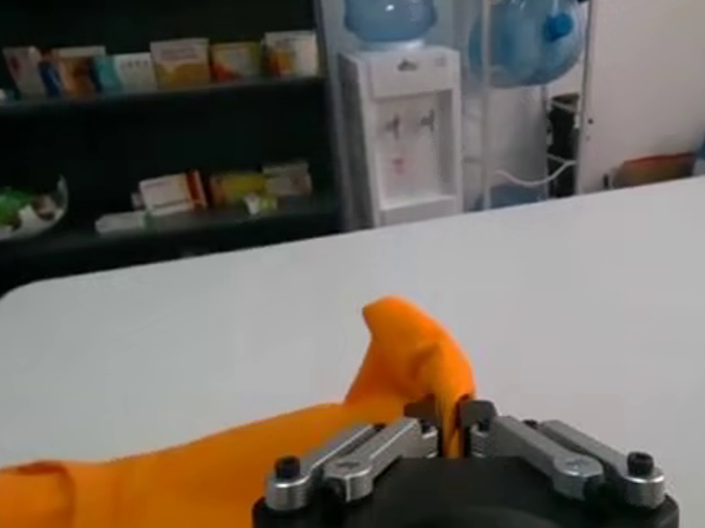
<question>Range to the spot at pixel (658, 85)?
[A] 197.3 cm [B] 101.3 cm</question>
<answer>A</answer>
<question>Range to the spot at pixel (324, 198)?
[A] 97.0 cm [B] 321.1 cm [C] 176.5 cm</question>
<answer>C</answer>
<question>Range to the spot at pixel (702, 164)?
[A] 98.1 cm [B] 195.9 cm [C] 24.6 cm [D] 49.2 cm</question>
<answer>B</answer>
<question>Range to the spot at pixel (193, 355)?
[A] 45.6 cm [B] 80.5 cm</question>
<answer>A</answer>
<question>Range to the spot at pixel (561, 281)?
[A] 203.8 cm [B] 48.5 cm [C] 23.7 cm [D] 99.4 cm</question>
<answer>B</answer>
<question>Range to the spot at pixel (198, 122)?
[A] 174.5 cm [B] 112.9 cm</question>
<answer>A</answer>
